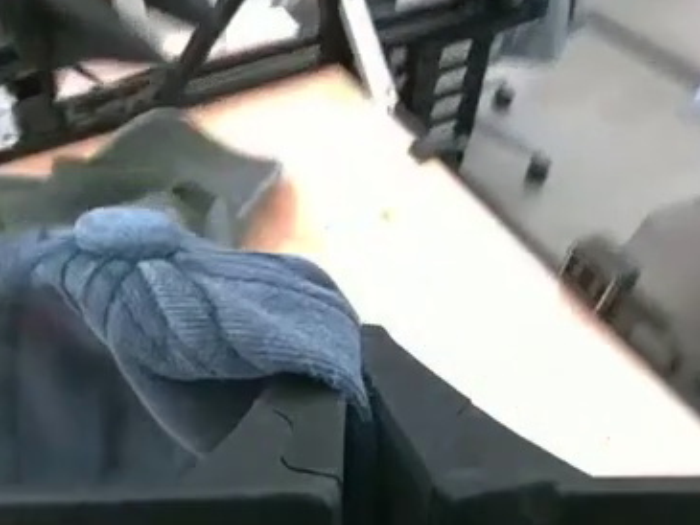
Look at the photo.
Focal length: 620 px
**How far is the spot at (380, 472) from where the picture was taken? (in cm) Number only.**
8.0

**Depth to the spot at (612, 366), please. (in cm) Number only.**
49.6

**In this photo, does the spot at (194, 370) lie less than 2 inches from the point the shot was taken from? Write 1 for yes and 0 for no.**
0

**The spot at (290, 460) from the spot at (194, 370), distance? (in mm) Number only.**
37

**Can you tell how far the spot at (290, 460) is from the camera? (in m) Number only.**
0.062

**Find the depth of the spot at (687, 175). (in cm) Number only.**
202.1

